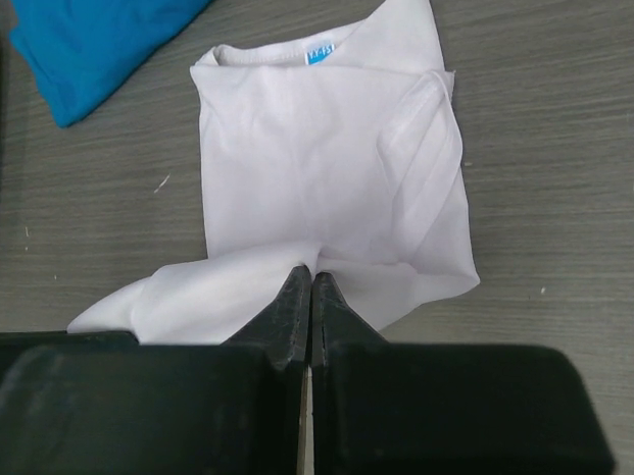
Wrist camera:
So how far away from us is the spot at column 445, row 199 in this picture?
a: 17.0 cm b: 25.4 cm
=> b
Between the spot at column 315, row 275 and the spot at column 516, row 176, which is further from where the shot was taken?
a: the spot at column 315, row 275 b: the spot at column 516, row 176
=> b
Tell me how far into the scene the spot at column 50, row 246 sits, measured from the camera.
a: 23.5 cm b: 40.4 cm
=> b
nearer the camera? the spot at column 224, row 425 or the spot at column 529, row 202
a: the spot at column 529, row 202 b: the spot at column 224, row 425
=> b
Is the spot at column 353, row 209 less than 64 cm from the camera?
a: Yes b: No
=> a
